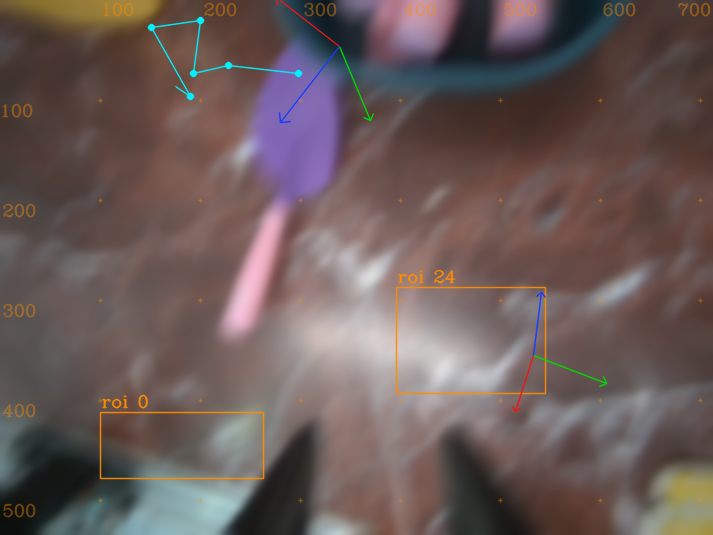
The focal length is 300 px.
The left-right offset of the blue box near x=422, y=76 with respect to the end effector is 2 cm right.
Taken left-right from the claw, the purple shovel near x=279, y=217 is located 8 cm left.
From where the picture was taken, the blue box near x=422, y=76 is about 14 cm away.
